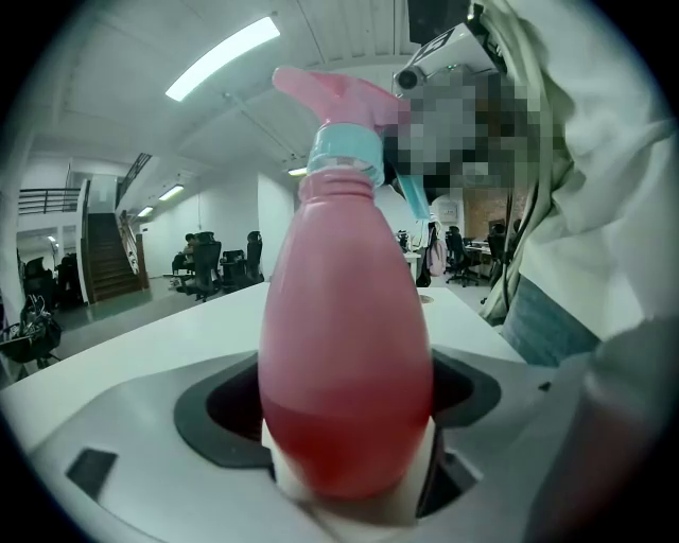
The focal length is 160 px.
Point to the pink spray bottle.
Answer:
(345, 351)

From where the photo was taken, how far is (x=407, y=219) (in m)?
3.835
